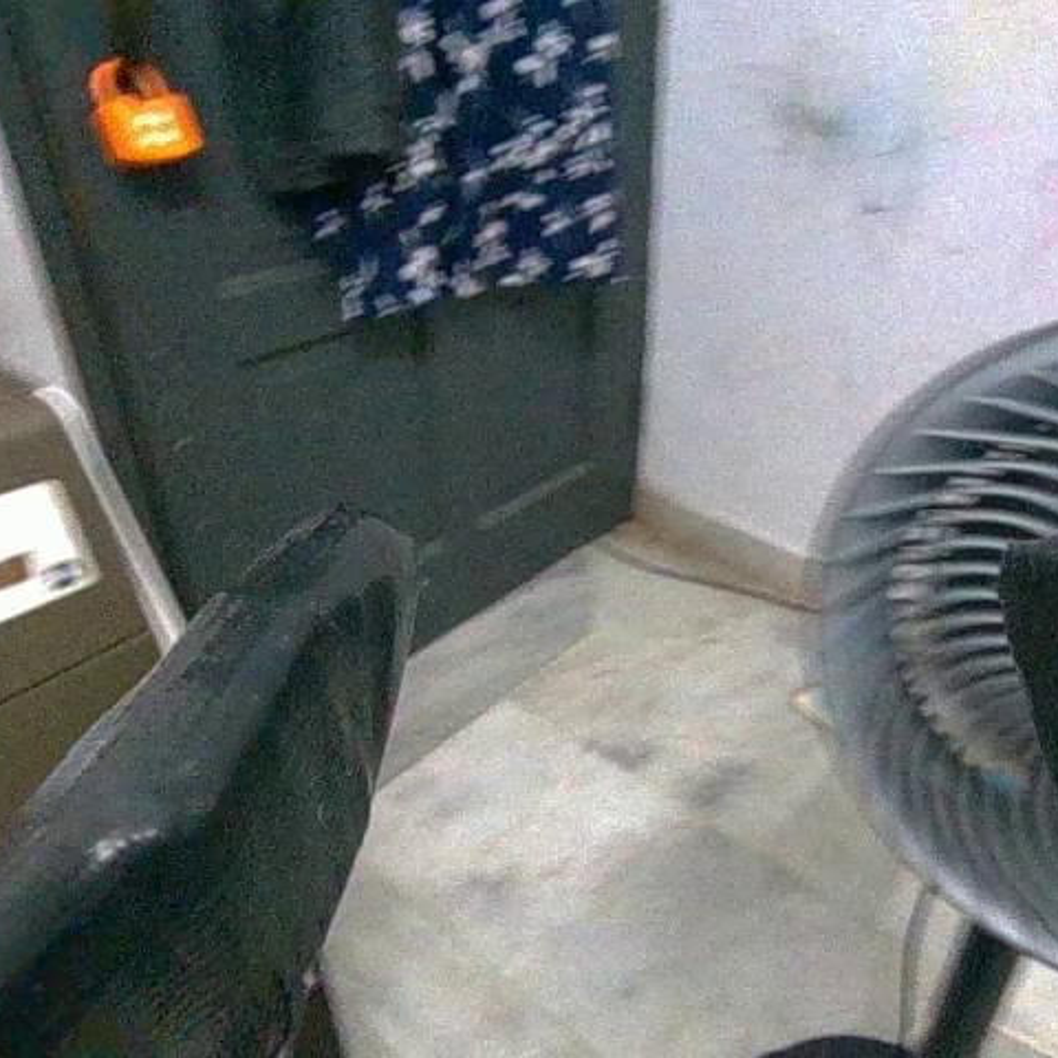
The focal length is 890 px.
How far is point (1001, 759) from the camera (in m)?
0.36
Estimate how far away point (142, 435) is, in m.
0.86
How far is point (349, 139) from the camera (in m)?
0.78
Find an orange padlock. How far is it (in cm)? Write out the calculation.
Location: (135, 111)
Endpoints: (127, 57), (158, 165)
Span in the image = √((158 - 127)² + (165 - 57)²) = 112 px
Actual span ≈ 9.0 cm
Depth = focal length × actual span / span in the image = 890 × 9.0 / 112 = 71.5 cm
